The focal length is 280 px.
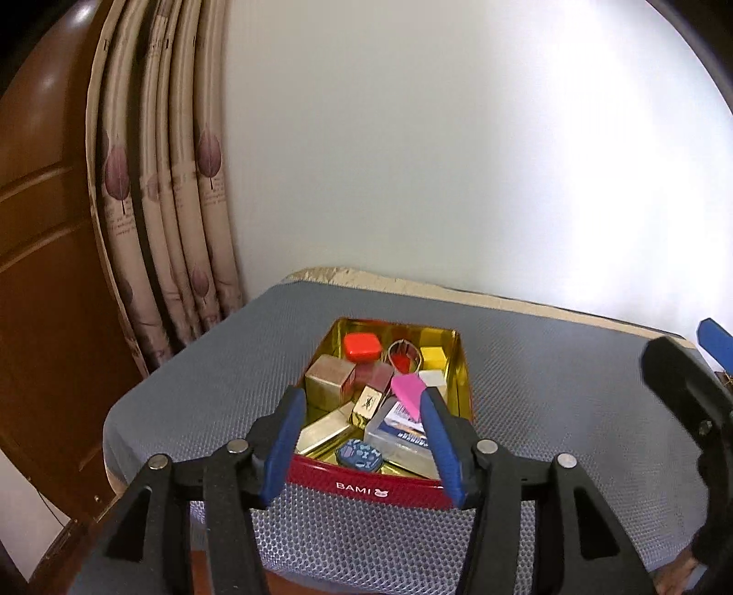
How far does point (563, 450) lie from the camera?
23.8 cm

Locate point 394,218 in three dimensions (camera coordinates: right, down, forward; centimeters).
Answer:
(7.8, -22.3, 62.7)

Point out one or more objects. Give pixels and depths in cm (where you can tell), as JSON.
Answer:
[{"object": "red tin", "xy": [366, 488], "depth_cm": 20.4}, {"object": "gold box", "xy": [327, 380], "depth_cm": 29.6}, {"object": "pink block", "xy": [407, 392], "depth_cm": 28.6}, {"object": "brown wooden door", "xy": [41, 275]}, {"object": "orange-red case", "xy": [363, 344], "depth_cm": 36.6}, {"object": "blue patterned oval tin", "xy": [359, 454], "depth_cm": 24.0}]

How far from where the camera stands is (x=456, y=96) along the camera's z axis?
0.442 metres

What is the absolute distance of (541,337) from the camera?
17.41 inches

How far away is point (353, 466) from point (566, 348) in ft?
1.380

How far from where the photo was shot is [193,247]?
0.694 metres

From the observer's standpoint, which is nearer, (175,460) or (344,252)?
(175,460)

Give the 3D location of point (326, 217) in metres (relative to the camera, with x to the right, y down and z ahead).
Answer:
(-0.087, -0.244, 0.685)

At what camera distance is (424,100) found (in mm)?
470

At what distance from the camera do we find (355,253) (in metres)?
0.704

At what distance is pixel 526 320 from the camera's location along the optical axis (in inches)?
19.54

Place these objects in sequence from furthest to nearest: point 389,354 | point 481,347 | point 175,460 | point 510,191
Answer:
point 510,191 > point 481,347 > point 389,354 > point 175,460

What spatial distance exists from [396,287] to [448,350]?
0.282 m

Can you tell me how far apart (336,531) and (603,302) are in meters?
0.741

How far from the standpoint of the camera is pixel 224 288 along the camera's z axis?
820 mm

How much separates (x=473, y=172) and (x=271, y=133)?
52.1cm

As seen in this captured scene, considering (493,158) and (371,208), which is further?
(371,208)
